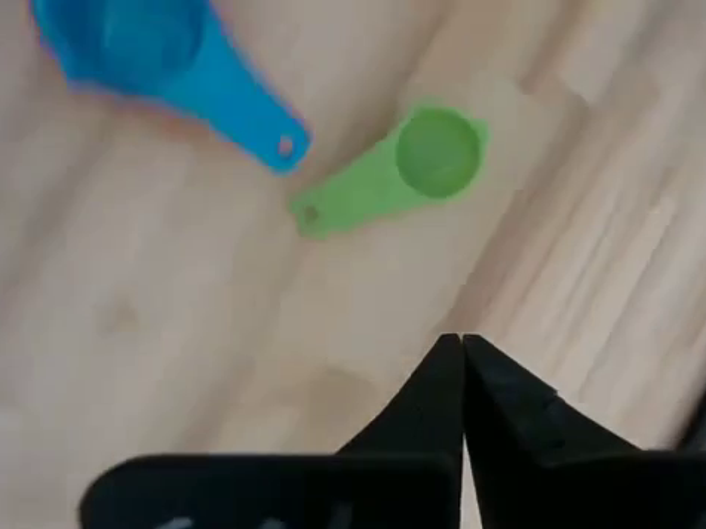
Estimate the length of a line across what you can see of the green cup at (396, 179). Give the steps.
Real size ~ 12.8 cm
Opposite edges: (321, 236), (476, 121)
Size in pixels = sqrt((476 - 321)**2 + (236 - 121)**2) = 193 px
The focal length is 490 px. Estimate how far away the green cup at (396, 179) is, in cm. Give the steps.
Depth = focal length * real size / size in pixels = 490 * 12.8 / 193 = 32.5 cm
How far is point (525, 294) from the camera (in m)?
0.385
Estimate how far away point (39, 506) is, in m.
0.301
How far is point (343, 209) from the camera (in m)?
0.314
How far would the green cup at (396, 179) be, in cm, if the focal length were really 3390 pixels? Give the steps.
Depth = focal length * real size / size in pixels = 3390 * 12.8 / 193 = 224.8 cm
